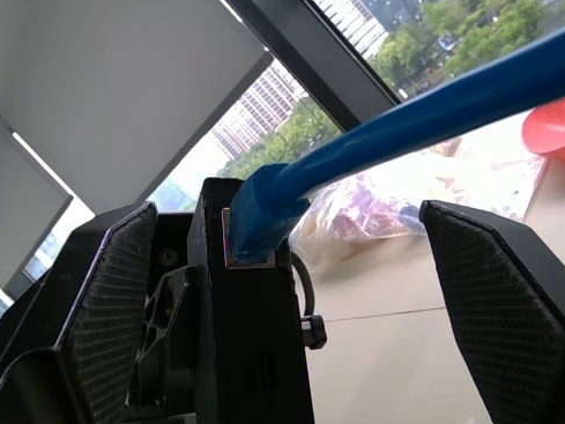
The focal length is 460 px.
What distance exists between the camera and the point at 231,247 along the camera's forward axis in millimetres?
117

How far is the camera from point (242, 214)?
105 mm

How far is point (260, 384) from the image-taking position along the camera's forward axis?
11.5cm

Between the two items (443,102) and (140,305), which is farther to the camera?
(140,305)

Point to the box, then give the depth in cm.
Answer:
[248,373], 11.5 cm

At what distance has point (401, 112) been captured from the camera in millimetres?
66

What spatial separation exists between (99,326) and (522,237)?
0.069 meters

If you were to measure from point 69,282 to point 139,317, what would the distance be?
0.102 feet

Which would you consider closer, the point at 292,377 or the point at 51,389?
the point at 51,389

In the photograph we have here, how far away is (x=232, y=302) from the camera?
117 mm

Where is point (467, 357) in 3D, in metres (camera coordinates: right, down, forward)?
(0.035, 0.027, 0.089)

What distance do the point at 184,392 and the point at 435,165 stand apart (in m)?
0.506

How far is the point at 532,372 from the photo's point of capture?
6.9 centimetres

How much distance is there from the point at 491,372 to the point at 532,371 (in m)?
0.012

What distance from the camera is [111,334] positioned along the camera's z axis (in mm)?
72

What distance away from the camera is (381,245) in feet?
1.985

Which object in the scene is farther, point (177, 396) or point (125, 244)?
point (177, 396)

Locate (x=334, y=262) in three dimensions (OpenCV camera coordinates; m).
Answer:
(0.075, 0.074, 0.682)
